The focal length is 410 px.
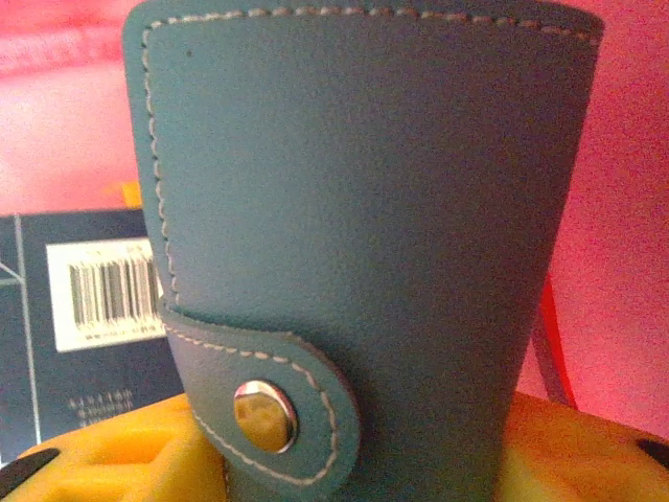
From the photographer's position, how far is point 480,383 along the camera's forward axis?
0.061 m

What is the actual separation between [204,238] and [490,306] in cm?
4.3

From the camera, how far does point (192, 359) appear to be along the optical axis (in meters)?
0.065

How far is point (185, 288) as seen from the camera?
0.212 ft

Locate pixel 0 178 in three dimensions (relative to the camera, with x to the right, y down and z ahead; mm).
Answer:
(-134, -29, 160)

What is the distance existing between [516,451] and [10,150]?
7.98 inches

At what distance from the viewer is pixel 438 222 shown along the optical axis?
2.10 inches

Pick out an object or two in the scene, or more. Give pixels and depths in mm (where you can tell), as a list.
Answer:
- round metal snap (266, 416): 59 mm
- navy barcoded book (84, 314)
- smooth teal leather case (366, 209): 53 mm

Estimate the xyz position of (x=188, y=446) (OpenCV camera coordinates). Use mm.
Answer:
(-24, 31, 65)

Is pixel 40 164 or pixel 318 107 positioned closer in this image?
pixel 318 107

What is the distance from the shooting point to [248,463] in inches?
2.56

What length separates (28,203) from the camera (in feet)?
0.536

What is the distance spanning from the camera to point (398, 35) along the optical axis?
46mm

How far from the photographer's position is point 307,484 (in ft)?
0.207

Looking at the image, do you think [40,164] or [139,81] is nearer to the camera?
[139,81]
